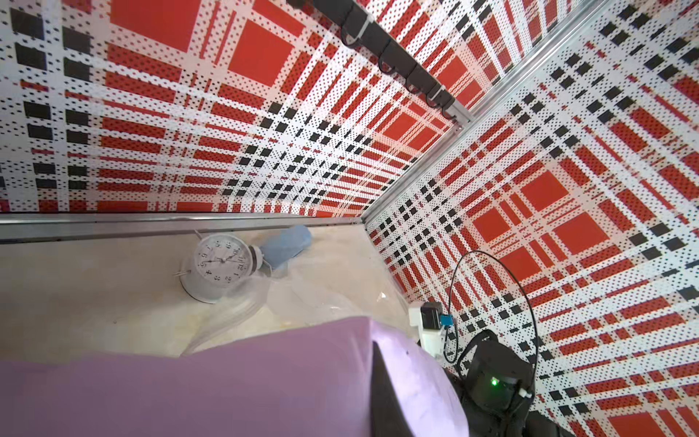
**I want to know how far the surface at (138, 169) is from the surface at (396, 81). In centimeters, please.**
about 48.4 cm

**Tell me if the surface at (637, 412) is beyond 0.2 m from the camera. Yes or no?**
yes

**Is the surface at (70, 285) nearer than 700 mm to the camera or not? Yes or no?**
yes

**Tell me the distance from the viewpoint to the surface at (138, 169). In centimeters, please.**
about 41.0 cm

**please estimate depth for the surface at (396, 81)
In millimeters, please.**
about 484 mm

